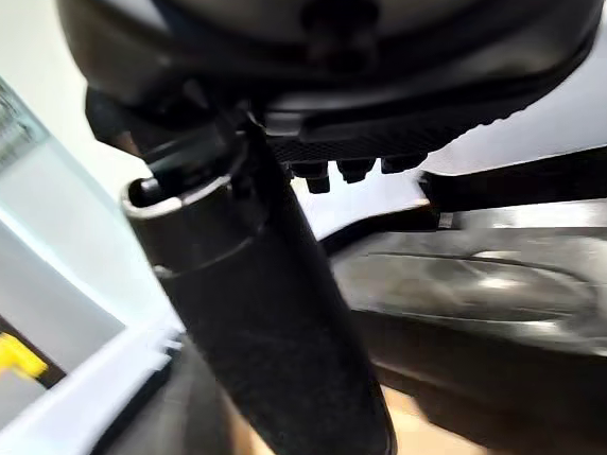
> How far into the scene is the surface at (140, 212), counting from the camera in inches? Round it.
2 in.
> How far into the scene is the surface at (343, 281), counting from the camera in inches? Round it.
7 in.
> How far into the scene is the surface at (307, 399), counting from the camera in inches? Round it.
3 in.
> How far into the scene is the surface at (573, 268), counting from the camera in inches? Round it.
5 in.
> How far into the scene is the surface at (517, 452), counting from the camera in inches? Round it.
4 in.
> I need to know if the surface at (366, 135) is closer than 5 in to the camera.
Yes.
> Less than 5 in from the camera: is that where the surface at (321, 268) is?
Yes.
